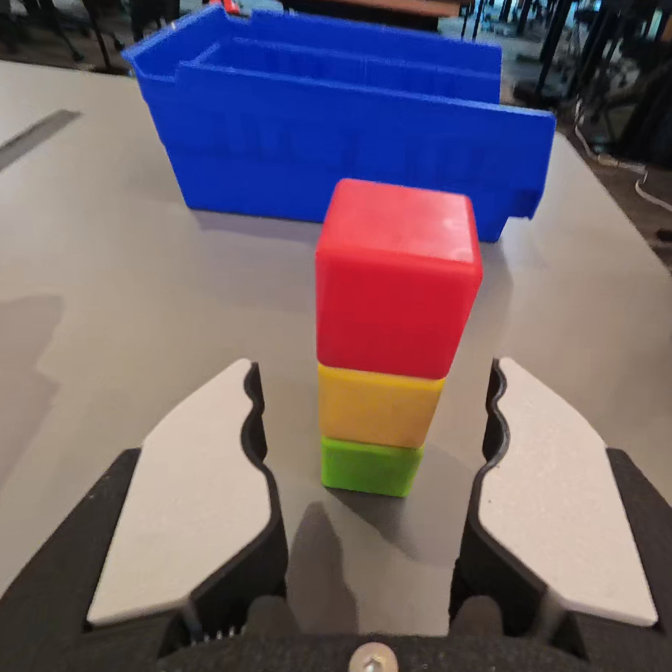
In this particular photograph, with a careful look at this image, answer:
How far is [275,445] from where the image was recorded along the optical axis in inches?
7.94

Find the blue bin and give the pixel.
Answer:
(341, 131)

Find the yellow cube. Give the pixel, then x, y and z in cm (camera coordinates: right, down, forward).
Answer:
(377, 405), at (1.5, 2.4, 13.6)

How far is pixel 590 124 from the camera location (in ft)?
9.832

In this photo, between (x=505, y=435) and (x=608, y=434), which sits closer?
(x=505, y=435)

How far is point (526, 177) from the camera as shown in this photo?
30.6 cm

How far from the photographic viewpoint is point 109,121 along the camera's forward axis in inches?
19.50

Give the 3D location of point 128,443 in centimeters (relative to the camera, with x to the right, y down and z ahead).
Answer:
(-9.9, 5.3, 20.2)

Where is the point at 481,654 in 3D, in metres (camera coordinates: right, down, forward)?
(0.018, 0.039, 0.044)

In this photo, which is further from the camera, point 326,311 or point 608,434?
point 608,434

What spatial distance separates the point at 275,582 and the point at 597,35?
13.818 feet

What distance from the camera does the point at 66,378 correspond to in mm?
231

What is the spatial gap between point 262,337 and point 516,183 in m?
0.221

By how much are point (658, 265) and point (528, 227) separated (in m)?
0.118

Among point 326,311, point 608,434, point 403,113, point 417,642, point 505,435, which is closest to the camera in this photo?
point 417,642

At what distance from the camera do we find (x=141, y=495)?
78 millimetres

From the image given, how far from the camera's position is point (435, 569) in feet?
0.515

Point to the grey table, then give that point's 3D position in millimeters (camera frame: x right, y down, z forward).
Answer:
[106, 271], at (-152, -40, 300)

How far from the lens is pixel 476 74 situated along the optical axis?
0.441m

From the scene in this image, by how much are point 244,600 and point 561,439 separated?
72 millimetres
